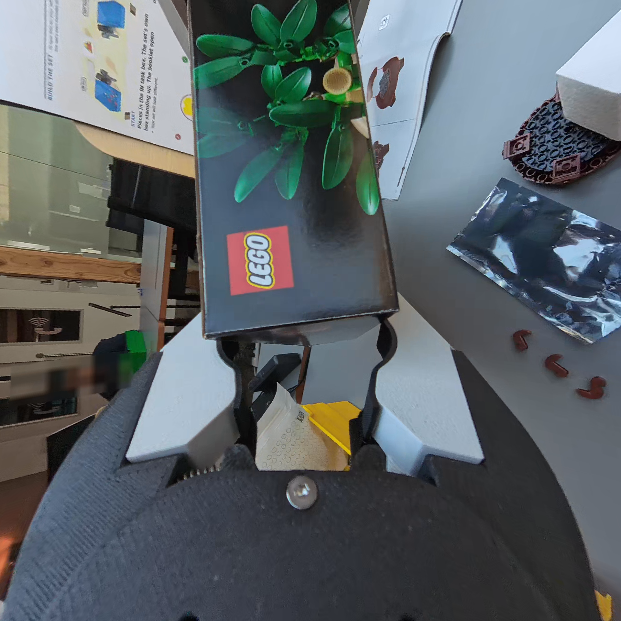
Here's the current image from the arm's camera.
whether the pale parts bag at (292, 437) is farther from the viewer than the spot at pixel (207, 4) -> yes
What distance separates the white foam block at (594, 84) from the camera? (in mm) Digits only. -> 168
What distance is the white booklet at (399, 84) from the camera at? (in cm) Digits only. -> 34.6
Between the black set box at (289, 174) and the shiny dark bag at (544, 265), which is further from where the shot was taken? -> shiny dark bag
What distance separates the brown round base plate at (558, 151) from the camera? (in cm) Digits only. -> 22.1
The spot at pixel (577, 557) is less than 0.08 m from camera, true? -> yes
